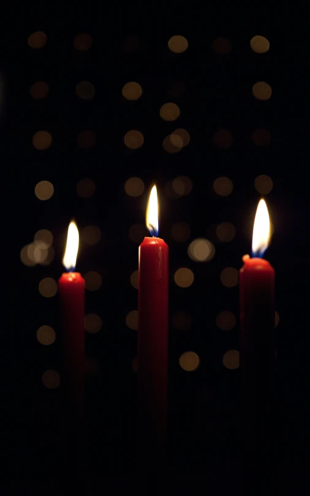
Input: What's the camera's distance to the candle at (152,341)? Give it in cm. Format: JSON
Output: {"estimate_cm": 48.3}
Input: From this photo, how wide is the candle at (152,341)? Give it in cm. Format: JSON
Output: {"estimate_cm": 2.2}
Input: What is the longest measurement of the candle at (152,341)? Give it in cm. Format: JSON
Output: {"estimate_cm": 20.5}
